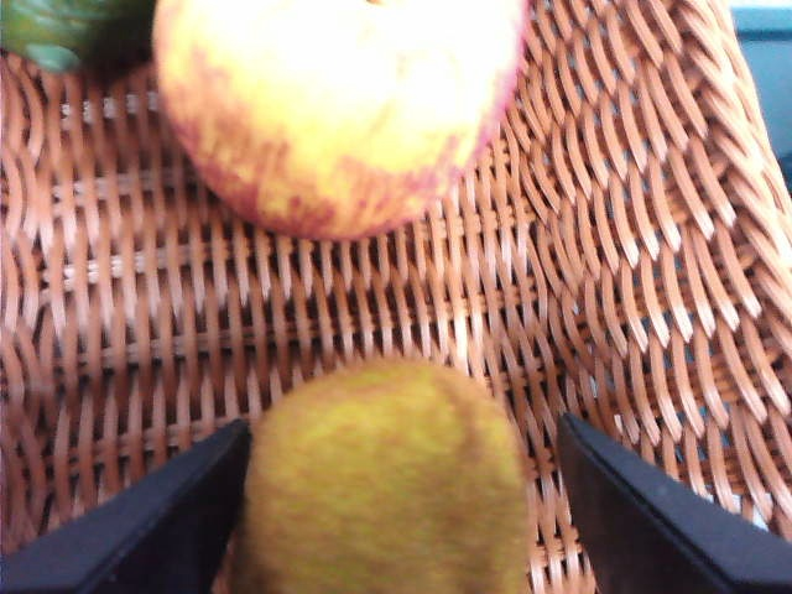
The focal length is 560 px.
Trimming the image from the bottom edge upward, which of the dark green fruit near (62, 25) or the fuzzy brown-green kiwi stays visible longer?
the dark green fruit
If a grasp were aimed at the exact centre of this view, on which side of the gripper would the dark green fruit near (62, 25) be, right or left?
left
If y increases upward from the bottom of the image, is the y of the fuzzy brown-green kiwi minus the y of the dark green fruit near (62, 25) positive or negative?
negative
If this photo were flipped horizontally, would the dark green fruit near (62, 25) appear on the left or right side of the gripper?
right
